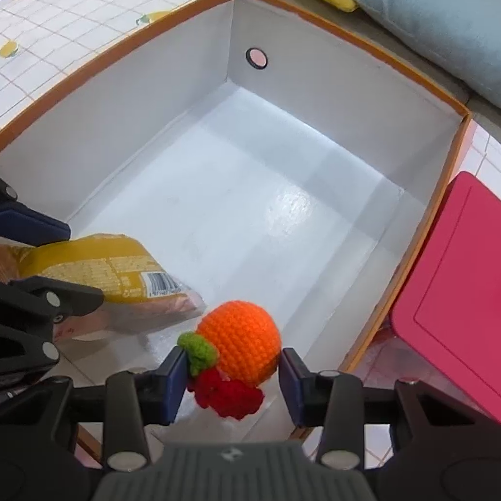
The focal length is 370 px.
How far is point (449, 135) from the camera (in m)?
0.226
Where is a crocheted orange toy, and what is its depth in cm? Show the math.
Location: (233, 349)
Opposite edges: (206, 315), (261, 402)
Size in pixels = √((261 - 206)² + (402 - 315)²) = 103 px
True size ≈ 4.2 cm
Distance from the camera = focal length · true size / size in pixels = 370 · 4.2 / 103 = 15.1 cm
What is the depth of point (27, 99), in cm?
32.8
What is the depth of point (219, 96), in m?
0.334
